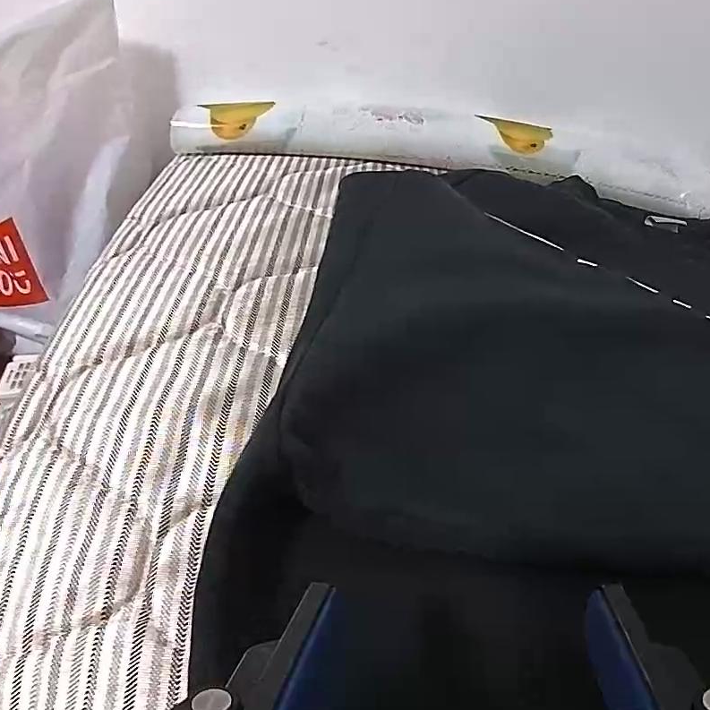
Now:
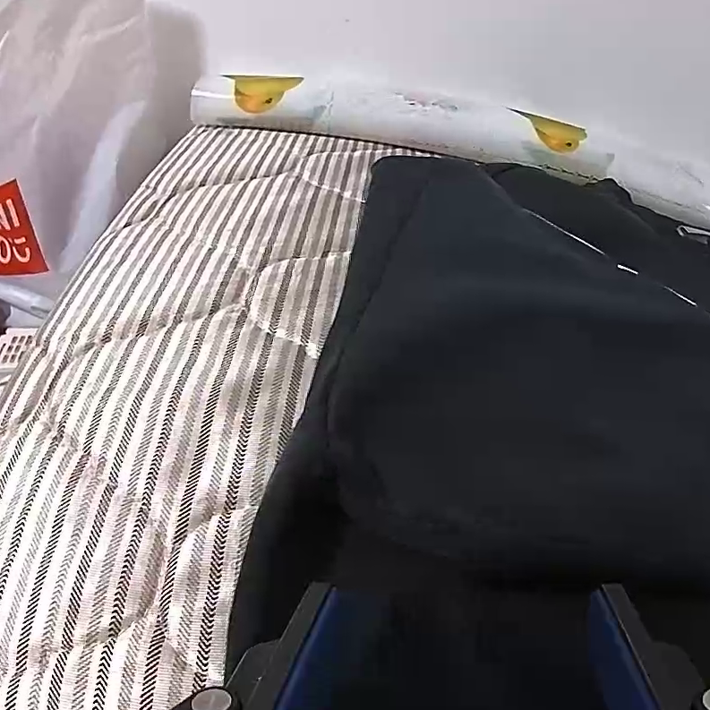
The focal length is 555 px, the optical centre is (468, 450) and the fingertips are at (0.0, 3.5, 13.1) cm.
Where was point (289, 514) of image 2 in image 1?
[248, 507]
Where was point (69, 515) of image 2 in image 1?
[67, 517]
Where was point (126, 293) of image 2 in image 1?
[115, 318]
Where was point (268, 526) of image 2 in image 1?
[234, 518]
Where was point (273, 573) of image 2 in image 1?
[235, 559]
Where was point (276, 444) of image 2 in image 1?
[246, 446]
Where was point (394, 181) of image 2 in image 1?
[360, 195]
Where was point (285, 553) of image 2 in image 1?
[243, 537]
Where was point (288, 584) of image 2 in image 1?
[256, 571]
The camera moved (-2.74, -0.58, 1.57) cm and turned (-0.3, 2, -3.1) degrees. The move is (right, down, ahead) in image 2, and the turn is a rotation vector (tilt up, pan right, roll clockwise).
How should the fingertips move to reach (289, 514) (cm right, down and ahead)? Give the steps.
Match in image 1: (248, 507)
Lens distortion: too large to triangulate
Estimated depth ≈ 15.1 cm
Right of the camera ≈ -5.1 cm
Down from the camera ≈ 1.8 cm
From the fingertips = (right, down, depth) - fingertips = (-5.1, 1.8, 15.1) - (0.0, 3.5, 13.1) = (-5.1, -1.7, 2.0) cm
Between the fingers? no
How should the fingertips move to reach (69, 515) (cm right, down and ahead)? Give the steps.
Match in image 1: (67, 517)
Lens distortion: too large to triangulate
Estimated depth ≈ 16.0 cm
Right of the camera ≈ -14.3 cm
Down from the camera ≈ 2.3 cm
From the fingertips = (right, down, depth) - fingertips = (-14.3, 2.3, 16.0) - (0.0, 3.5, 13.1) = (-14.3, -1.2, 2.9) cm
Between the fingers? no
